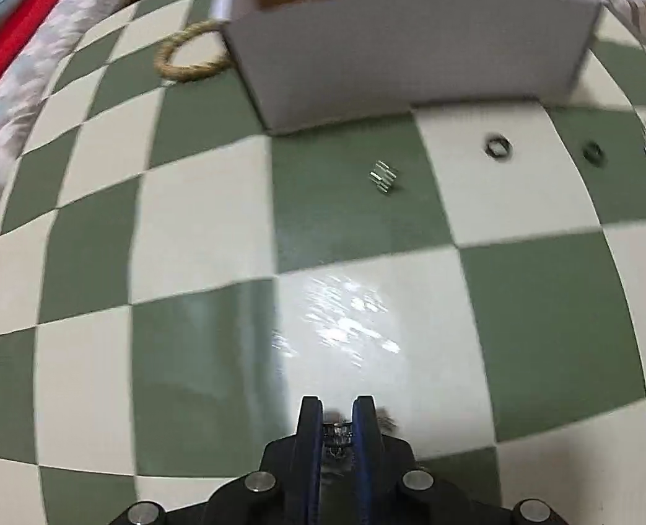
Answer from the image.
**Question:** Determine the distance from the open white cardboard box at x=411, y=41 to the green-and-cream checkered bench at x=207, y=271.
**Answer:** About 137 millimetres apart.

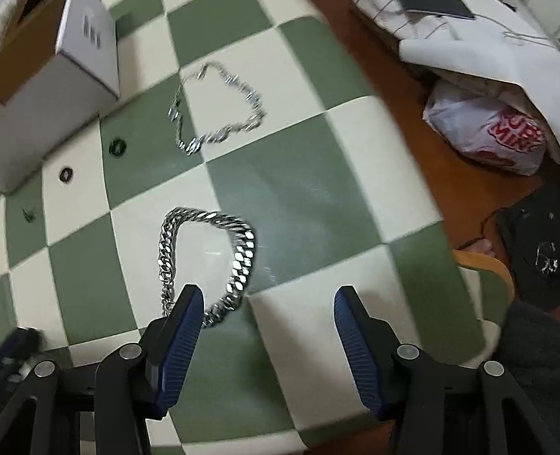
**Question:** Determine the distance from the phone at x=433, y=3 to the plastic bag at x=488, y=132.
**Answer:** About 264 millimetres apart.

